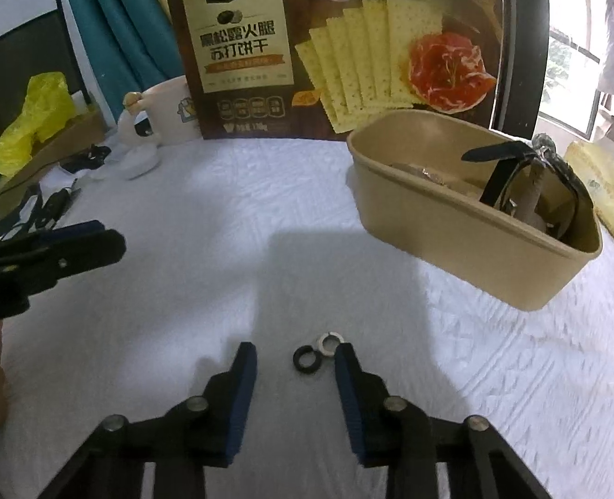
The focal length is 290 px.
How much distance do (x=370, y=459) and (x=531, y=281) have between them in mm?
119

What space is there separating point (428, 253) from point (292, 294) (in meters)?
0.081

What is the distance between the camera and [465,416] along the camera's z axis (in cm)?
9.5

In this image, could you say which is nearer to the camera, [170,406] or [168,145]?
[170,406]

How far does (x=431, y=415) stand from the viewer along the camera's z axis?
98mm

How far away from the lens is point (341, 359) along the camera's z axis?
0.105 meters

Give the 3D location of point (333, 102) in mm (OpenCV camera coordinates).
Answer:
(27, -143, 250)

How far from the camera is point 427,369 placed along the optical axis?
114 millimetres

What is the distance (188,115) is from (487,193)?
33.0 centimetres

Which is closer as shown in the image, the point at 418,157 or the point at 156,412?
the point at 156,412

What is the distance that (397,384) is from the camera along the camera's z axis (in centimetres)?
11.1

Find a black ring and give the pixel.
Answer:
[305,361]

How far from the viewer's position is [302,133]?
285 mm

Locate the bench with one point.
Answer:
(178, 299)

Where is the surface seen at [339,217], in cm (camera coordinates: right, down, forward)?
(2.2, -2.2, 19.3)

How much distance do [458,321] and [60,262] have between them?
204mm

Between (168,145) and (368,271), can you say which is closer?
(368,271)

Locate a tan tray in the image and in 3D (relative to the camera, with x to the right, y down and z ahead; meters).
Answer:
(466, 248), at (0.083, -0.002, 0.132)

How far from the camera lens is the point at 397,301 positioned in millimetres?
142

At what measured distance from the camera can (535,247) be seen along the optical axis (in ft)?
0.327

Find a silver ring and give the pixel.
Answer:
(329, 342)
